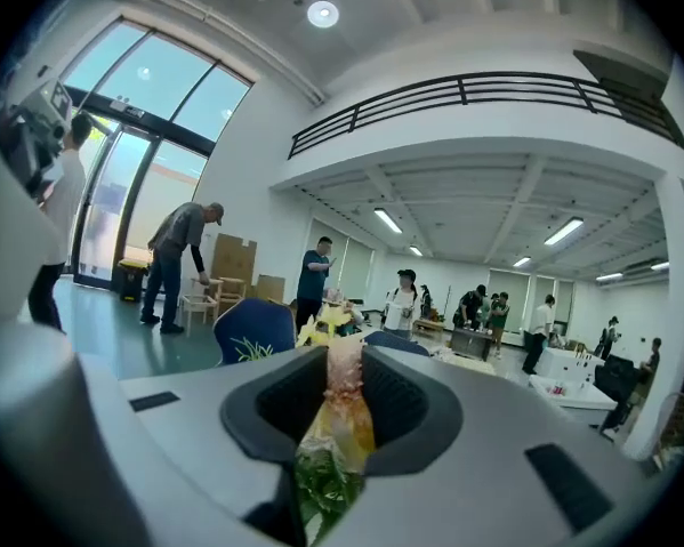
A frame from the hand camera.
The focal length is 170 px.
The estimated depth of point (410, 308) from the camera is 1.95 metres.
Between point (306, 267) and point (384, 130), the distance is 2.06 metres.
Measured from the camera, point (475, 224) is 2.91 metres away.
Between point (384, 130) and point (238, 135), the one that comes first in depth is point (384, 130).
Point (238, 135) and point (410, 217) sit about 3.70 metres from each other.
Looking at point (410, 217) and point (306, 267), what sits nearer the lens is point (306, 267).
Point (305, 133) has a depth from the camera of 2.80 metres.
